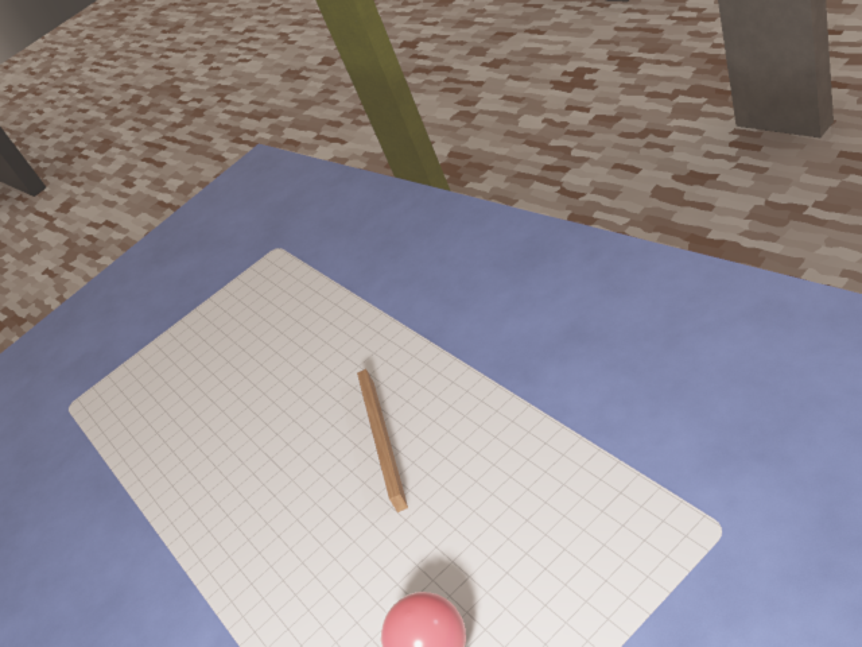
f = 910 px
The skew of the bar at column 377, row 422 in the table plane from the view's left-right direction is 76°.
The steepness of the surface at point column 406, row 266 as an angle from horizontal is 0°.
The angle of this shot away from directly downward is 51°.
